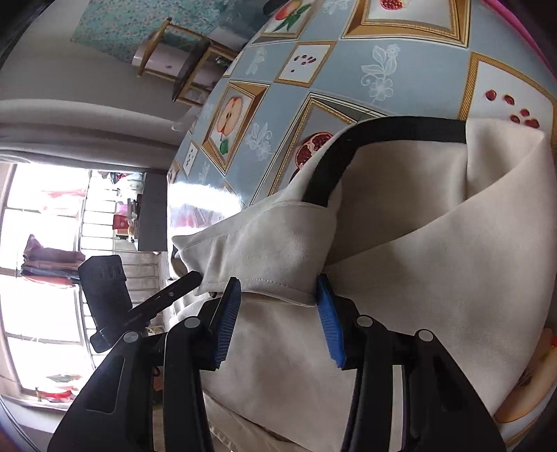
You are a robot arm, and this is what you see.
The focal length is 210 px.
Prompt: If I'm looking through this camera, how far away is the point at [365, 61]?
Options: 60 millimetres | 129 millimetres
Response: 129 millimetres

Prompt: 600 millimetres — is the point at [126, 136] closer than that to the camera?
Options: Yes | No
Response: No

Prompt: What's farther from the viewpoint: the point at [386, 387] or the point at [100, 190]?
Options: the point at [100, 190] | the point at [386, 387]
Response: the point at [100, 190]

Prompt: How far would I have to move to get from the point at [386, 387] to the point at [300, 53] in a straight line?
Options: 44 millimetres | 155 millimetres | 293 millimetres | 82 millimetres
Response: 293 millimetres

